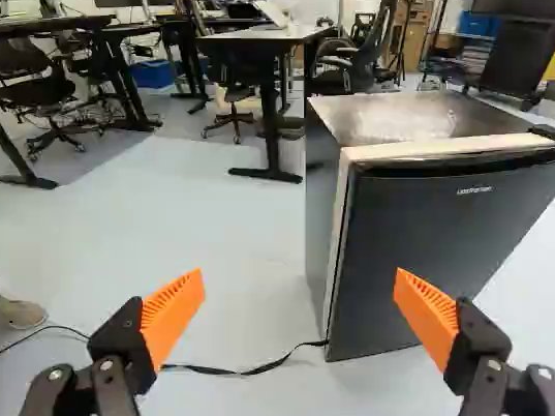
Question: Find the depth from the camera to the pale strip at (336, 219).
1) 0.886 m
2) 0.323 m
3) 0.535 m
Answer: 3) 0.535 m

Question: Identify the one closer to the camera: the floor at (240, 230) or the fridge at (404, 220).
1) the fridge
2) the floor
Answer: 1) the fridge

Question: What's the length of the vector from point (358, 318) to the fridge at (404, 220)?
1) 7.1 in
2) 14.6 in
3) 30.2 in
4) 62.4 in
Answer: 2) 14.6 in

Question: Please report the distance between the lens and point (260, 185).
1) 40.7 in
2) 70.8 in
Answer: 2) 70.8 in

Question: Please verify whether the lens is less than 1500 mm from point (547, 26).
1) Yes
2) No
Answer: 2) No

